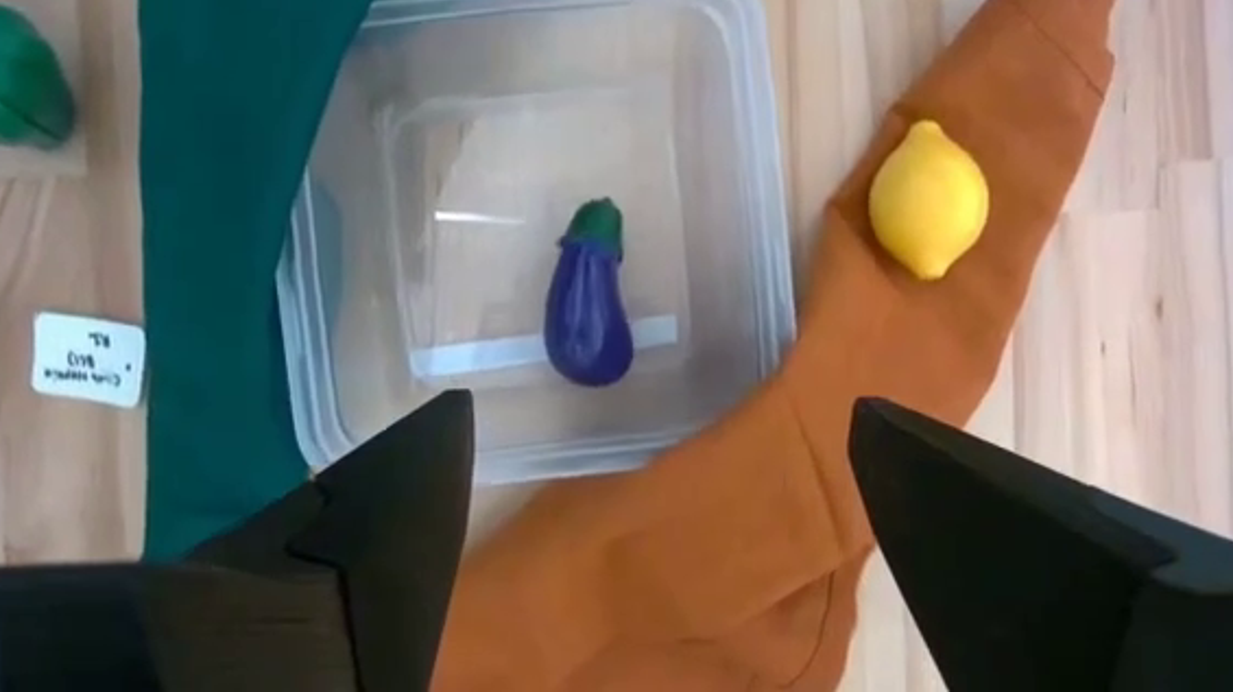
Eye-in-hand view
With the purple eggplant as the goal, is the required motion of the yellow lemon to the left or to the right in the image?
Left
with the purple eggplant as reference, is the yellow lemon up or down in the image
Up
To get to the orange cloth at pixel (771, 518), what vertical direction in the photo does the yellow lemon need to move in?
Down
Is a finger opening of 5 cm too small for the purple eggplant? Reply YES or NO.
NO
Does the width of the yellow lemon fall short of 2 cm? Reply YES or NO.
NO
